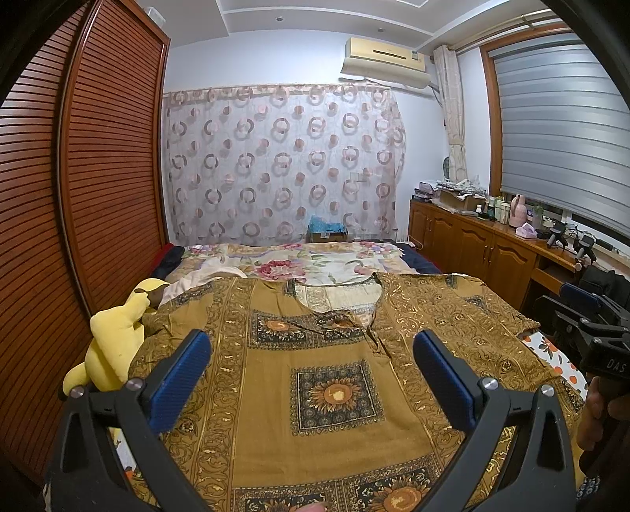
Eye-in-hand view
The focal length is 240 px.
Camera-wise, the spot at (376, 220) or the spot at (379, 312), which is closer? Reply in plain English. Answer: Looking at the spot at (376, 220) and the spot at (379, 312), what sits nearer the lens is the spot at (379, 312).
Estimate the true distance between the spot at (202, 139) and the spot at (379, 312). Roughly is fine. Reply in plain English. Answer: The estimated distance from the spot at (379, 312) to the spot at (202, 139) is 2.2 metres.
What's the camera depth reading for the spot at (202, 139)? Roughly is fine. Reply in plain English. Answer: The spot at (202, 139) sits 1.8 metres from the camera.
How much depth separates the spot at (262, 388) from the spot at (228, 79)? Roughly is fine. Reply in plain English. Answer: Behind the spot at (262, 388), at a greater camera distance, sits the spot at (228, 79), by 1.4 metres.
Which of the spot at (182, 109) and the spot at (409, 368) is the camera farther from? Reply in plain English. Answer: From the camera's viewpoint, the farther of the spot at (182, 109) and the spot at (409, 368) is the spot at (182, 109).
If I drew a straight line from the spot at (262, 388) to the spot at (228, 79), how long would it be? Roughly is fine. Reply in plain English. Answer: The segment joining the spot at (262, 388) and the spot at (228, 79) has a length of 2.4 metres.
